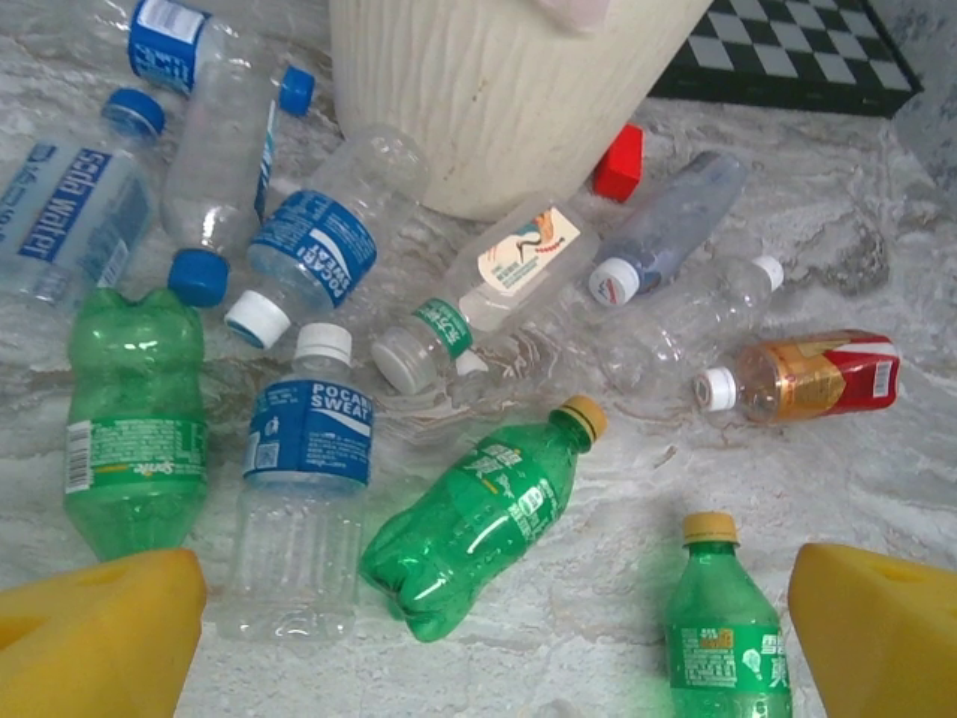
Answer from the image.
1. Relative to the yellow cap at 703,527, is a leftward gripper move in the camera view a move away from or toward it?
away from
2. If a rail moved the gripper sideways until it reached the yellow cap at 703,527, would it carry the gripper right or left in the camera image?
right
